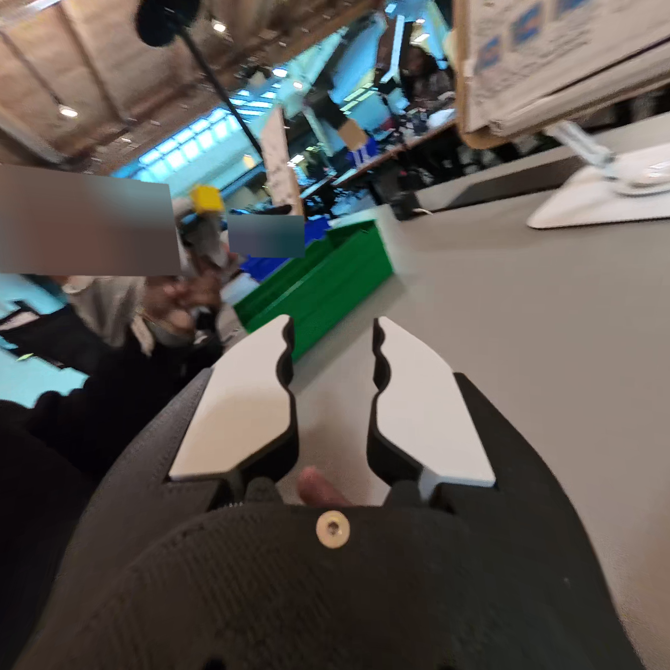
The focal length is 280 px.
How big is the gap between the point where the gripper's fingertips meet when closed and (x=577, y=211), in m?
0.39

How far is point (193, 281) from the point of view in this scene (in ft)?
1.08

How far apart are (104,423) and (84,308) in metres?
0.53

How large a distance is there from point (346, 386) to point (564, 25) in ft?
1.31

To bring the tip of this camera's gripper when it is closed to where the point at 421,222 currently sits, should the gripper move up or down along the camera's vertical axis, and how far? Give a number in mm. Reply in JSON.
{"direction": "up", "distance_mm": 256}

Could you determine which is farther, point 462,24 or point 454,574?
point 462,24

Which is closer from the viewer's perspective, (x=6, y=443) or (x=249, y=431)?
(x=249, y=431)

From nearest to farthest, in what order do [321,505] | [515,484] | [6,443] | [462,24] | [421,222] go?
[515,484], [321,505], [6,443], [462,24], [421,222]

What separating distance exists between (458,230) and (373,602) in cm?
56.5

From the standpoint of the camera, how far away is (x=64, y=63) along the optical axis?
3355 millimetres

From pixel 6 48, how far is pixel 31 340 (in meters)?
4.15

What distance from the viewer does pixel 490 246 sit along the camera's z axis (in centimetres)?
41.3

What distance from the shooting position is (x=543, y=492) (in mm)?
61

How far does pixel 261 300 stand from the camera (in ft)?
2.04

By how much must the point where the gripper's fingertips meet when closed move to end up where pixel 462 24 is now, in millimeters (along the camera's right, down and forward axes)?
(150, -357, 184)

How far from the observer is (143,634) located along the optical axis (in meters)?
0.04

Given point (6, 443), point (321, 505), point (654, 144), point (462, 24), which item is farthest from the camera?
point (654, 144)

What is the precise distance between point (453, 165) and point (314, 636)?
2847 mm

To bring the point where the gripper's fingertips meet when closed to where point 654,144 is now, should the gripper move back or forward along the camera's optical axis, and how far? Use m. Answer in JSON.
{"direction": "forward", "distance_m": 0.229}

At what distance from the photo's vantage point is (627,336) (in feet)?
0.69

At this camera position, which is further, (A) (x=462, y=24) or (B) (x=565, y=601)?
(A) (x=462, y=24)

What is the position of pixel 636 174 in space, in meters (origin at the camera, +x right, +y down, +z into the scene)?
(0.355, -0.189, 0.331)

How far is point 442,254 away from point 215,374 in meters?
0.47

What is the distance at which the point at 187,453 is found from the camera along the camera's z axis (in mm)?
67

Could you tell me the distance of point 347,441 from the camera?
0.936 feet

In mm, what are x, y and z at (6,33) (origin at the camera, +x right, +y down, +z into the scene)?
(-3167, -2908, 2710)

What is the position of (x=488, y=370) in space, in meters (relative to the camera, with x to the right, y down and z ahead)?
(0.140, 0.032, 0.256)
